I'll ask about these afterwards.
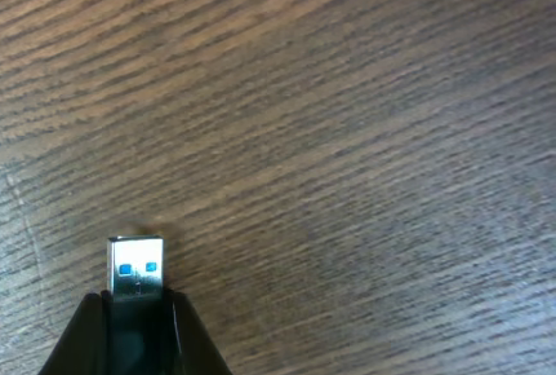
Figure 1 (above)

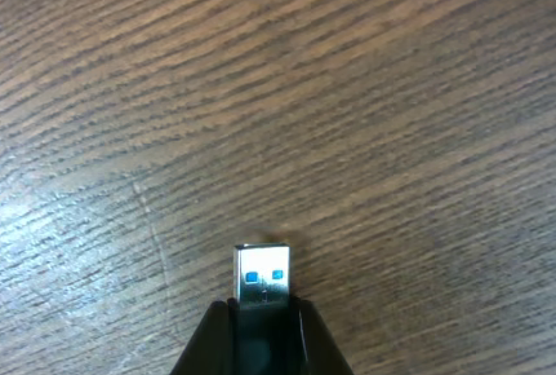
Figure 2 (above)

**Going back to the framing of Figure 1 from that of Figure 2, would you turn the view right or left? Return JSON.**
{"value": "right"}

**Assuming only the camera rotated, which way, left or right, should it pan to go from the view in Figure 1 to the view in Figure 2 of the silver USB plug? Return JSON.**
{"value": "left"}

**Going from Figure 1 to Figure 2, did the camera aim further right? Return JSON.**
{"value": "no"}

